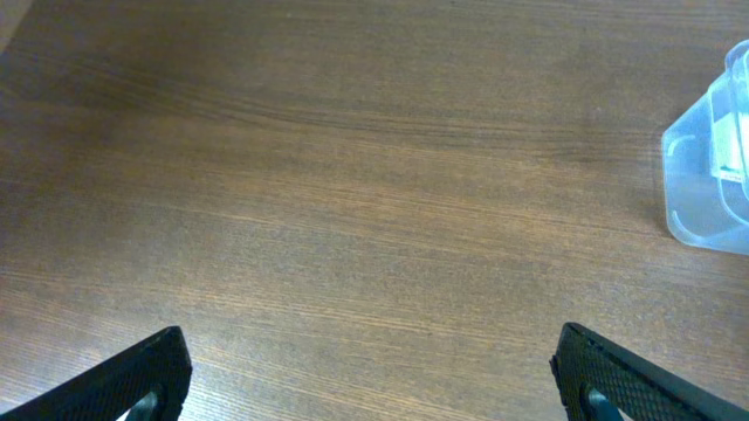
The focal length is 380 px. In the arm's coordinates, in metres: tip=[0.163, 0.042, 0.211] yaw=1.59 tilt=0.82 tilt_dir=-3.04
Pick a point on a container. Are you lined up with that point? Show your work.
Container: at (708, 121)
Spot straight below the gripper: (396, 350)
Gap right in the picture ≈ 0.235 m
Gap up in the picture ≈ 0.162 m
Picture right, in the arm's axes = (cos(yaw), sin(yaw)) = (cos(1.59), sin(1.59)) = (-0.019, 1.000)
Picture up, in the arm's axes = (-sin(yaw), cos(yaw)) = (-1.000, -0.019)
Move = gap right · picture right + gap up · picture up = 0.235 · (-0.019, 1.000) + 0.162 · (-1.000, -0.019) = (-0.166, 0.232) m
New position = tip + move = (0.163, 0.042) + (-0.166, 0.232) = (-0.003, 0.274) m
Distance to move = √((-0.166)² + 0.232²) = 0.285 m
Lined up (within 0.02 m)? 0.285 ≥ 0.02, so no
